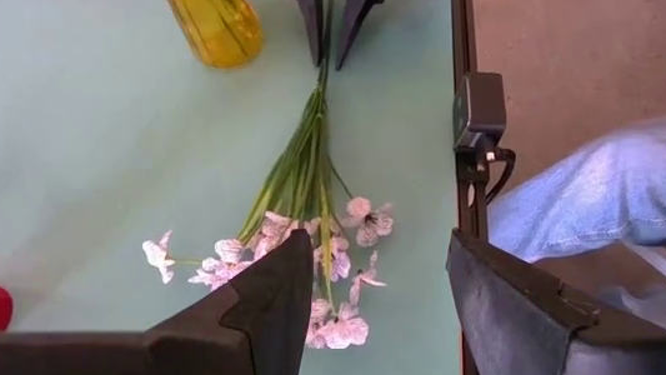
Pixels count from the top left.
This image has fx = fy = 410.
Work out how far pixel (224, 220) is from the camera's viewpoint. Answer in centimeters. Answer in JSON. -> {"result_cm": 31.2}
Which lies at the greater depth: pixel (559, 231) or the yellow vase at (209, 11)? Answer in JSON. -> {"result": "pixel (559, 231)"}
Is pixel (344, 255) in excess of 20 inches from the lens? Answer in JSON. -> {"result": false}
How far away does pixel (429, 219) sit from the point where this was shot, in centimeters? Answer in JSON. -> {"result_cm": 29.4}
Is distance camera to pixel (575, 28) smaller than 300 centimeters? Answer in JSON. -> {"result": true}
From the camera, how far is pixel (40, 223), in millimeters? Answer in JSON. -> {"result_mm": 328}
